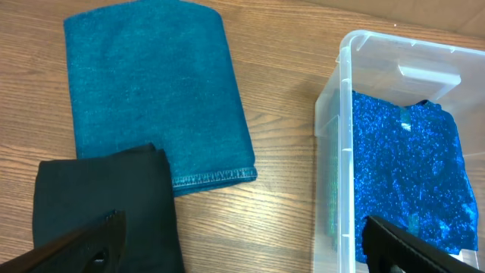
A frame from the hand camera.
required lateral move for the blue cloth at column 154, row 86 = Left
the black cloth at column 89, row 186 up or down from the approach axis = Down
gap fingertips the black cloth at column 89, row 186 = 23.4 centimeters
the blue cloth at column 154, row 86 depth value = 33.4 centimeters
